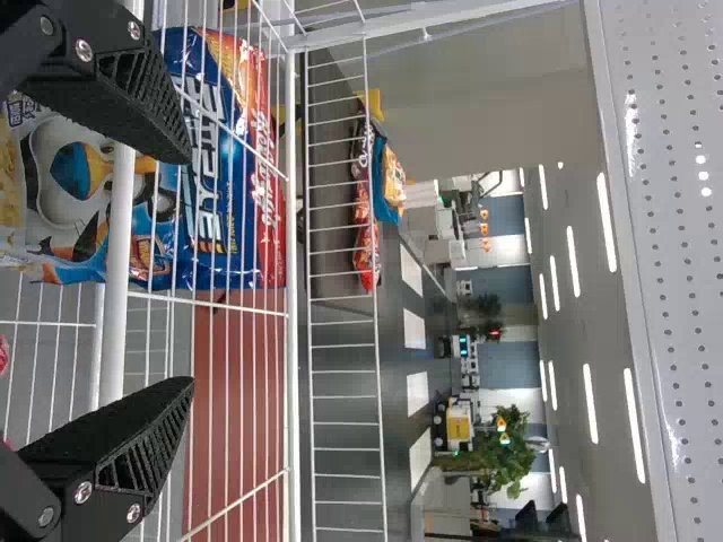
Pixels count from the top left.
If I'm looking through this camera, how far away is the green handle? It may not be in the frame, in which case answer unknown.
unknown
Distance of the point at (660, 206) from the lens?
Maybe 42.1 cm.
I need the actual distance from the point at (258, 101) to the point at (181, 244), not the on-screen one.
roughly 18.4 cm
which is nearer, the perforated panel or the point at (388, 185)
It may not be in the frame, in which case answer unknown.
The perforated panel sits closer.
